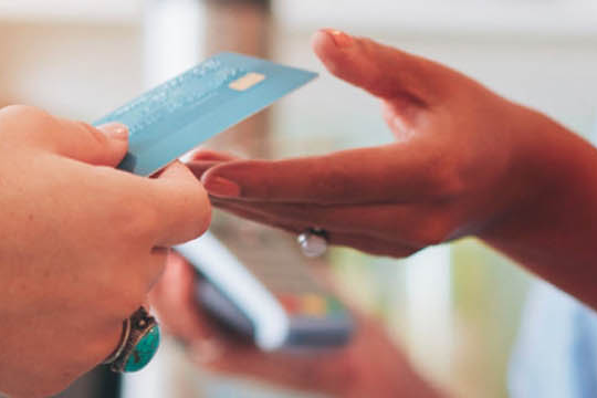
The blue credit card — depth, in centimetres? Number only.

45.6

